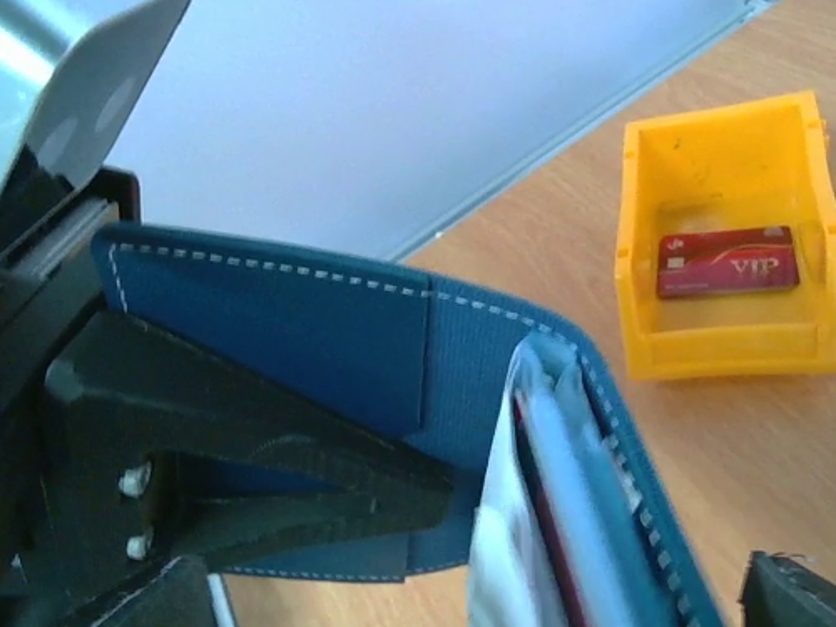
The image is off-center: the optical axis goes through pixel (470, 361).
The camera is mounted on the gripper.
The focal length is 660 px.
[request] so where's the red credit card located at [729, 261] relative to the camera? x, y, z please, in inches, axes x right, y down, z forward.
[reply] (7.0, -2.7, 17.6)
